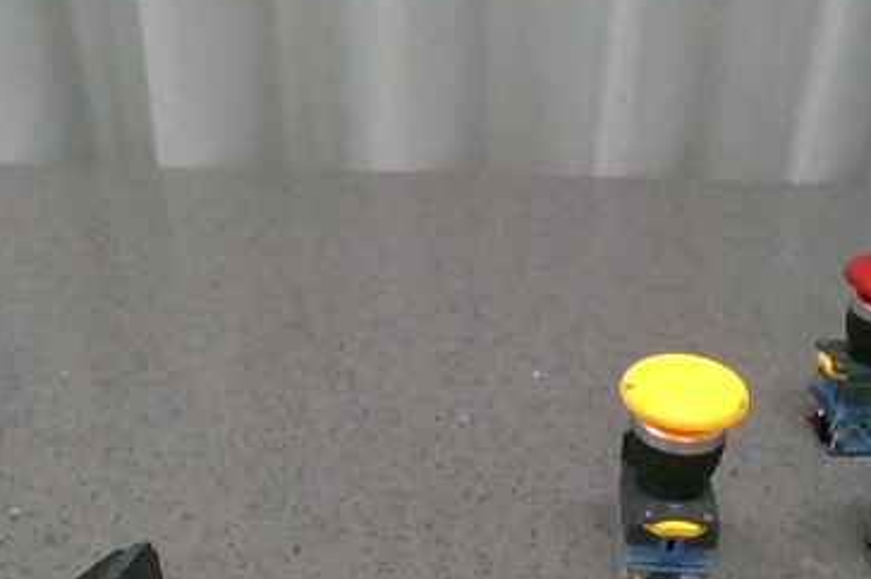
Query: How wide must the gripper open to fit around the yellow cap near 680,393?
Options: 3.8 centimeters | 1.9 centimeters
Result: 3.8 centimeters
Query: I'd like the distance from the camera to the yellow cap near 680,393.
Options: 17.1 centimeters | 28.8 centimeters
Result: 28.8 centimeters
